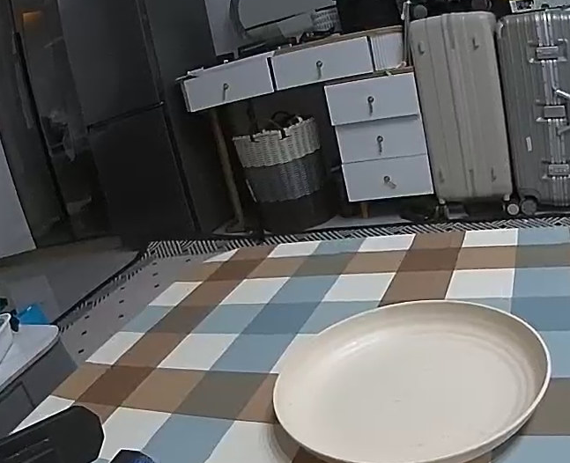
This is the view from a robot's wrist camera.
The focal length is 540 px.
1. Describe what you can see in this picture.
A round cream plate sits on a table covered with a checked cloth in blue, brown and white. Behind it are a desk with white drawers, a woven basket and two upright suitcases. A tall dark cabinet or fridge stands to the left of the desk.
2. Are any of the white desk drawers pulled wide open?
No, none of the drawers is pulled wide open.
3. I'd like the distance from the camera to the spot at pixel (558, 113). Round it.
7 feet
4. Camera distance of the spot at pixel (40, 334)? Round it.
4 feet
